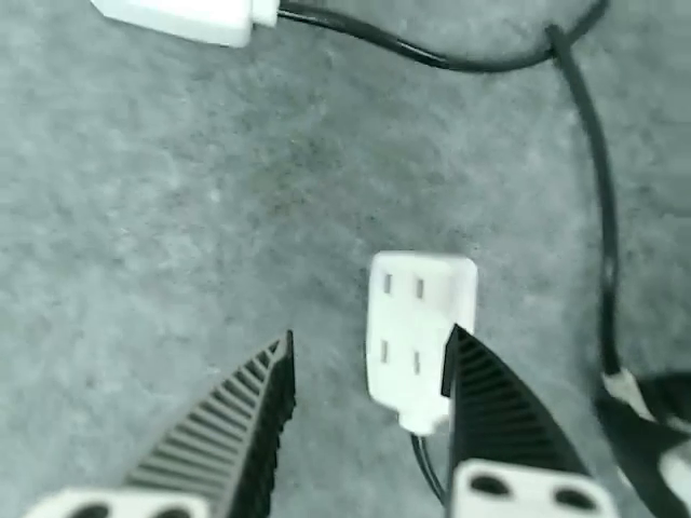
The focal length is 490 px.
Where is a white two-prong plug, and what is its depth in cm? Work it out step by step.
Pixel: (423, 294)
Edges: (411, 432), (425, 254)
Apparent size = sqrt((425 - 411)**2 + (432 - 254)**2) = 179 px
Physical size ~ 6.1 cm
Distance from the camera = focal length * physical size / apparent size = 490 * 6.1 / 179 = 16.7 cm
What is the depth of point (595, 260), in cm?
17.7
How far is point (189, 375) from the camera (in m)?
0.161
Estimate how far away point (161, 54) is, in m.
0.158
